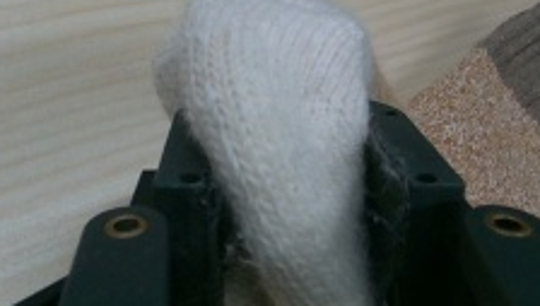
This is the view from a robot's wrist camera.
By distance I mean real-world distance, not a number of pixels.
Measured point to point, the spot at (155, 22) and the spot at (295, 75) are 15.3 cm apart.
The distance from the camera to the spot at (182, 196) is 7.7 cm.
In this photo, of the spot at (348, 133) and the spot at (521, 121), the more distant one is the spot at (521, 121).
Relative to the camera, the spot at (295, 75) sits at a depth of 9.5 cm.
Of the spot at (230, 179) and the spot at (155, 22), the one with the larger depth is the spot at (155, 22).
